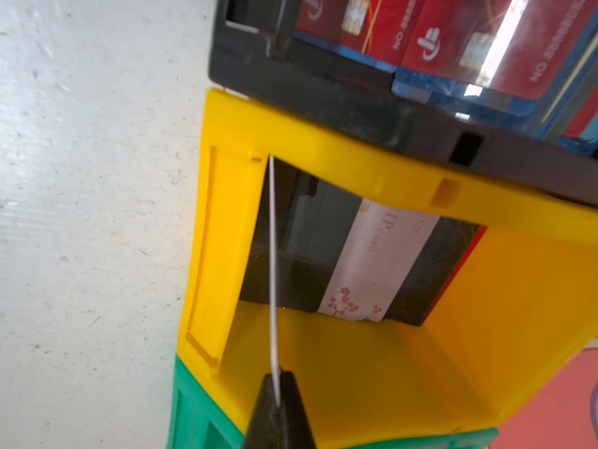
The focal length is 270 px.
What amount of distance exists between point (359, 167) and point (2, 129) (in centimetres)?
13.8

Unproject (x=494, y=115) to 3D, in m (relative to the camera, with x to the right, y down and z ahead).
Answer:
(0.081, -0.042, 0.121)

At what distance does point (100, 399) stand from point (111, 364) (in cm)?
3.8

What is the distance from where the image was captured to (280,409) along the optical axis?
0.242ft

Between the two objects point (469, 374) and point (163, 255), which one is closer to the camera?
point (163, 255)

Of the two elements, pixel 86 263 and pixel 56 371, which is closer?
pixel 86 263

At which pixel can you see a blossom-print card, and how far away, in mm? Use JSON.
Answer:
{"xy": [365, 266], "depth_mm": 166}

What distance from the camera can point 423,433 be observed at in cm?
14.9

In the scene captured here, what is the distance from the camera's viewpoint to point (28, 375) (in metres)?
0.16

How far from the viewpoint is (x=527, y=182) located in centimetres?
7.9

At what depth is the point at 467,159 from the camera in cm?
6.9

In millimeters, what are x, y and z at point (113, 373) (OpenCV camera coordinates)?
(-126, 95, 176)

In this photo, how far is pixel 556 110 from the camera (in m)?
0.12

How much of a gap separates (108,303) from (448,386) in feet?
0.68

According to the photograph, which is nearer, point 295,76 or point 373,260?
point 295,76

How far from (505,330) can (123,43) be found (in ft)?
0.74

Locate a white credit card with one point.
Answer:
(273,274)

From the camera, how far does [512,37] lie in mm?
110

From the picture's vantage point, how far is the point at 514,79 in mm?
115
